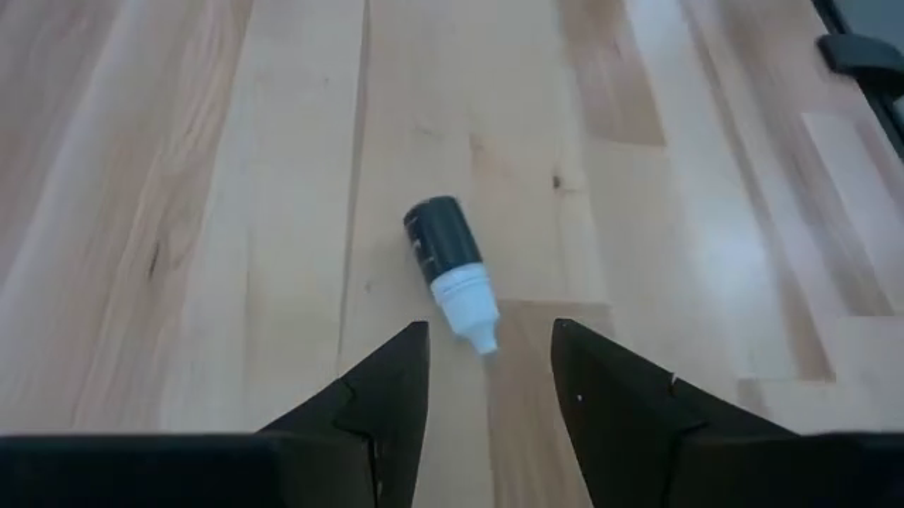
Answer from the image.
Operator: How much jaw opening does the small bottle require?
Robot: 1.7 centimeters
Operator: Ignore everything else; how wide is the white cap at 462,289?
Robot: 1.5 centimeters
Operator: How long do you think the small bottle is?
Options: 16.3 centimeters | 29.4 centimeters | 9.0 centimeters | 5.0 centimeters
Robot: 5.0 centimeters
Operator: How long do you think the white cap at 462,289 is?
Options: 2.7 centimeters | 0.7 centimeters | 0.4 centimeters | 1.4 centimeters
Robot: 2.7 centimeters
